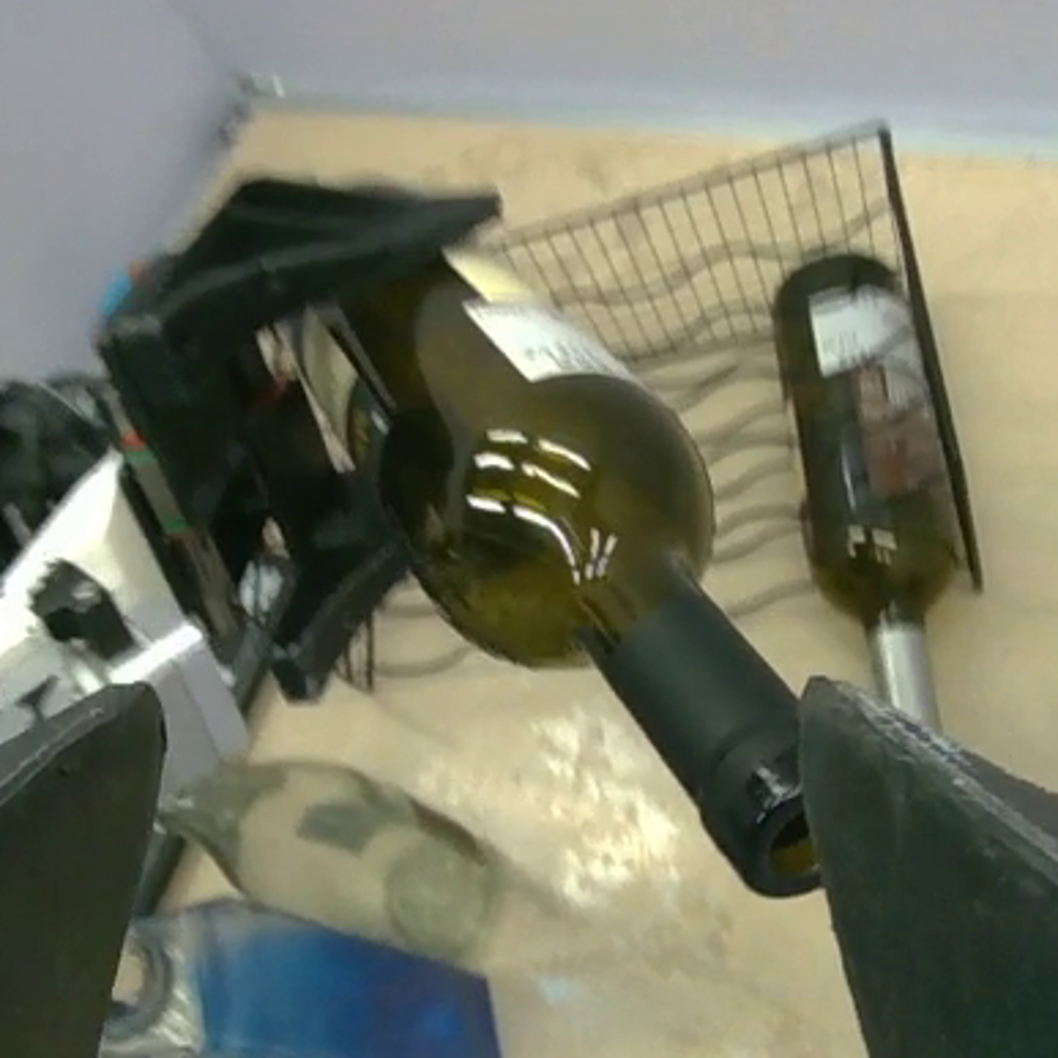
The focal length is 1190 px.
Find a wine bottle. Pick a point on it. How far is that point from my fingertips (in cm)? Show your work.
Where the fingertips would meet: at (468, 765), depth ≈ 14.8 cm
Wine bottle: at (537, 463), depth ≈ 26.9 cm
Ahead = object depth − fingertip depth = 26.9 − 14.8 = 12.1 cm
Right of the fingertips ≈ 1.4 cm
Down from the fingertips ≈ -4.7 cm
Total distance = √(ahead² + right² + down²) = √(12.1² + 1.4² + (-4.7)²) = 13.1 cm
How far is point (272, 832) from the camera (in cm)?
50.7
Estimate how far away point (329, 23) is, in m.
0.953
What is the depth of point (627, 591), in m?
0.254
